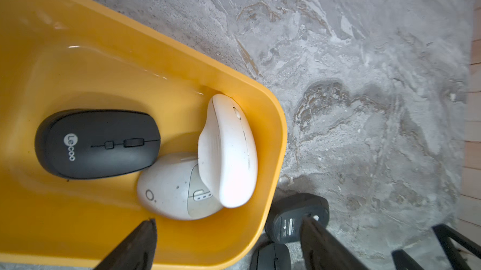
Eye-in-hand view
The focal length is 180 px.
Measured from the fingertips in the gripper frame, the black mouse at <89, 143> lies 11.5 cm left, 0.7 cm up and 6.4 cm forward.
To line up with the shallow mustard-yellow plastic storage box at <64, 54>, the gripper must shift left.
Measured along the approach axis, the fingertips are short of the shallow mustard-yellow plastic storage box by 11.2 cm.
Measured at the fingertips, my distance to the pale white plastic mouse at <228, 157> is 7.0 cm.
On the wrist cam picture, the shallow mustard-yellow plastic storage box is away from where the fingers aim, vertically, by 6.7 cm up.
